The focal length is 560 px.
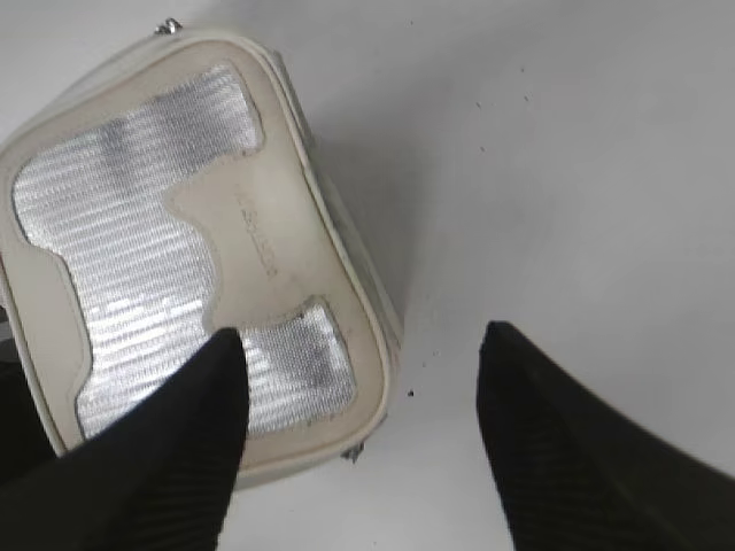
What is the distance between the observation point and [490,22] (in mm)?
371

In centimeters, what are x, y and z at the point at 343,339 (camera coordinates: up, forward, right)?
(-3.4, 22.4, -1.0)

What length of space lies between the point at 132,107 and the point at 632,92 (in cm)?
28.9

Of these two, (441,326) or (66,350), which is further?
(441,326)

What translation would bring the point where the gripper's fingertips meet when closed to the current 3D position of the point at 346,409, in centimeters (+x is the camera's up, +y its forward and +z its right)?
(-3.6, 10.4, -0.8)

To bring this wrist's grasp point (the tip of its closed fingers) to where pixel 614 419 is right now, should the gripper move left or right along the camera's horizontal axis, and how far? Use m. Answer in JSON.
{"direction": "right", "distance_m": 0.037}

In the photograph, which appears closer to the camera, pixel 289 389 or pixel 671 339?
pixel 289 389

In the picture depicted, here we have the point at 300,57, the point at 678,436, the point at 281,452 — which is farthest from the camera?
the point at 300,57

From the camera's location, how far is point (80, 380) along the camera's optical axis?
0.242m

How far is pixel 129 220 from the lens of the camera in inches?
9.61

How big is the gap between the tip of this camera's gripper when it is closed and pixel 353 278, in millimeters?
104

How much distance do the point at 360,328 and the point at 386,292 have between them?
0.137 meters

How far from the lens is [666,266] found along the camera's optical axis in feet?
1.112

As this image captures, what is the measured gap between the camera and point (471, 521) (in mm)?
338

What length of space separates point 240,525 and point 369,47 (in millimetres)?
321

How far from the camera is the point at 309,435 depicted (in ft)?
0.739

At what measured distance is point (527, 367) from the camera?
0.097 m

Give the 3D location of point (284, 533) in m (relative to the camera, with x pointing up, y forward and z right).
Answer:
(-0.173, 0.352, -0.053)

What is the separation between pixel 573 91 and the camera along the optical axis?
35.8 cm

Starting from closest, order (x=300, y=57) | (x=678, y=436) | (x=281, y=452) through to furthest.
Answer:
(x=281, y=452) → (x=678, y=436) → (x=300, y=57)

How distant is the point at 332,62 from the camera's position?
1.260 feet

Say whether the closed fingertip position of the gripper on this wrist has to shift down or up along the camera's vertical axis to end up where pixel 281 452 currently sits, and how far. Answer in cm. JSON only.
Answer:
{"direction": "down", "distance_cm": 5.4}

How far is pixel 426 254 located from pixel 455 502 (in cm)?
15.1

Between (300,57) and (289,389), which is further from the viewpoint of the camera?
(300,57)

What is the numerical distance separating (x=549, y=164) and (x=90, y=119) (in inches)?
10.16

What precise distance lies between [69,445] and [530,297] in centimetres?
25.6

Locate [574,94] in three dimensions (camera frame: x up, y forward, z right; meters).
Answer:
(0.101, 0.358, 0.129)
